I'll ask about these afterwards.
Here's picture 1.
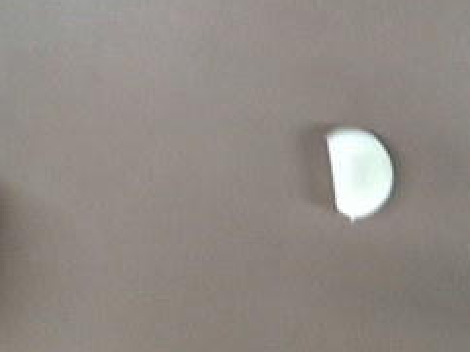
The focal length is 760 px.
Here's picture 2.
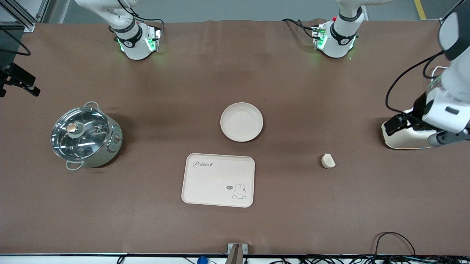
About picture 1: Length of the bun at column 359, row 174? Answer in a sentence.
The physical length of the bun at column 359, row 174 comes to roughly 6.4 cm.
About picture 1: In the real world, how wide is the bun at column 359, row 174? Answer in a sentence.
For the bun at column 359, row 174, the width is 4.3 cm.
